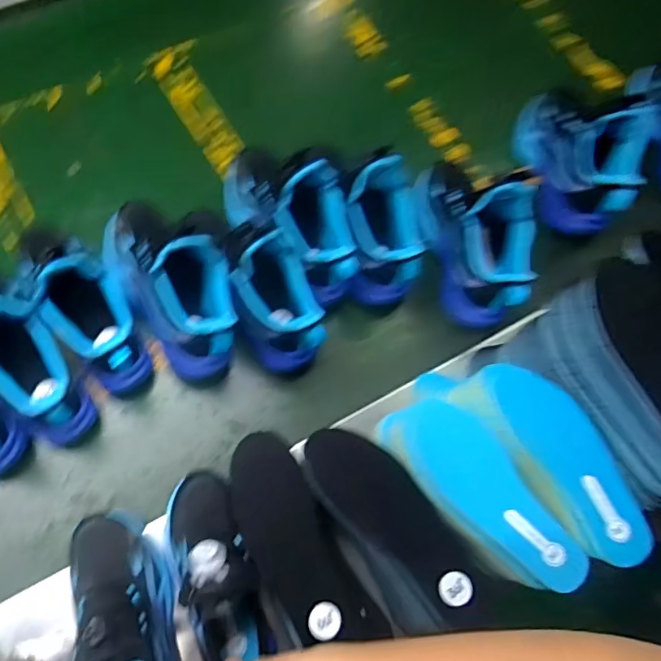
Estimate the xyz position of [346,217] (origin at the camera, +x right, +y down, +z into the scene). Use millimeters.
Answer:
(11, -124, 637)

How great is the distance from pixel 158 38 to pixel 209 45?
0.256ft

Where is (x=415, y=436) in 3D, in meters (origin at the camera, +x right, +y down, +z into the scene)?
(0.073, 0.101, 0.508)

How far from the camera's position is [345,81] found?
0.86 meters

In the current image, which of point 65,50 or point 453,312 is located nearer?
point 453,312

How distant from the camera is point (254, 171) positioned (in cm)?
69.3

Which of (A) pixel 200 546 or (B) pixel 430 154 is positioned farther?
(B) pixel 430 154

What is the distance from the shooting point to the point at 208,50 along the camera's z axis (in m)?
0.83

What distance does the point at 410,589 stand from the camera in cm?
47.8

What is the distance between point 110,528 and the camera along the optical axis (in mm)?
457

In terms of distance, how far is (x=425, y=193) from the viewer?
0.75 m

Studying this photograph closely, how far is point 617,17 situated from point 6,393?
1167 millimetres

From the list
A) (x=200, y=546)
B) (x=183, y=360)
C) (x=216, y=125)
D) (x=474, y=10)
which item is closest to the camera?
(x=200, y=546)

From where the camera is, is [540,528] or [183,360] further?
[183,360]

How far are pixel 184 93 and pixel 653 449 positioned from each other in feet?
2.37

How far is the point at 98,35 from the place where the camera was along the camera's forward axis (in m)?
0.81

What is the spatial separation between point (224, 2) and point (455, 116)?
0.41m

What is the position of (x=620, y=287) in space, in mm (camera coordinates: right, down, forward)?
(257, -34, 549)

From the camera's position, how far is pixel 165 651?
428 millimetres

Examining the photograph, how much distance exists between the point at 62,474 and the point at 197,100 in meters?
0.56

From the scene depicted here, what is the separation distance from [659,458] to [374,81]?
0.64 meters

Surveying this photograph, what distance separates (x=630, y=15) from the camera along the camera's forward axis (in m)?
1.07

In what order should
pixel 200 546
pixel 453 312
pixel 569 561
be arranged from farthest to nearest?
pixel 453 312 > pixel 569 561 > pixel 200 546
